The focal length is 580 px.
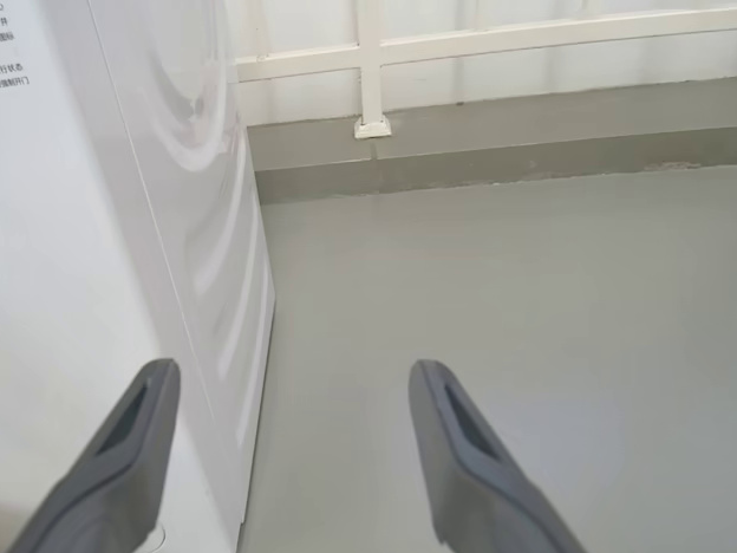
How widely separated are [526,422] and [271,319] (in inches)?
12.35

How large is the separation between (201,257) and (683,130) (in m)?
0.841

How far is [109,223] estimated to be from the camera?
28.6 cm

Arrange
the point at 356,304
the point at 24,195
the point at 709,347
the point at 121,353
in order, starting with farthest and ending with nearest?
the point at 356,304 → the point at 709,347 → the point at 121,353 → the point at 24,195

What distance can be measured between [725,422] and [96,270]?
582mm

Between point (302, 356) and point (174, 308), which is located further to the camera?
point (302, 356)

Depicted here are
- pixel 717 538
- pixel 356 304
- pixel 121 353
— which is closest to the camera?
pixel 121 353

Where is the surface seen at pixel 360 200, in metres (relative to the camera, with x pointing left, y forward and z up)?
(0.015, 1.014, 0.131)

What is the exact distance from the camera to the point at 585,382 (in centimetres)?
64.6

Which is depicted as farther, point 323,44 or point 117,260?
point 323,44

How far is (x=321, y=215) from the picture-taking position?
0.986m

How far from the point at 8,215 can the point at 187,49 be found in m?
0.196

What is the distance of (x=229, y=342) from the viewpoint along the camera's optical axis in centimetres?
50.4

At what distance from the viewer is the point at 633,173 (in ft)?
3.284

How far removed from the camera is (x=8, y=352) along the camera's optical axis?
1.088 ft

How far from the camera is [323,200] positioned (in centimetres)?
102.9

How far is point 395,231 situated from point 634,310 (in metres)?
0.348

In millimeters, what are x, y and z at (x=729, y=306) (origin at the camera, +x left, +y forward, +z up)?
(-408, 727, -35)

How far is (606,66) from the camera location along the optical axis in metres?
1.104

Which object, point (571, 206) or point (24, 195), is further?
point (571, 206)

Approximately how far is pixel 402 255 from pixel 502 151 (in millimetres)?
260

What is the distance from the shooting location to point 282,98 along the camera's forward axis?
1.083 m

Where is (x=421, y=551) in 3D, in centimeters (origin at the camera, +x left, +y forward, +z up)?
(-4.4, 50.5, -23.5)
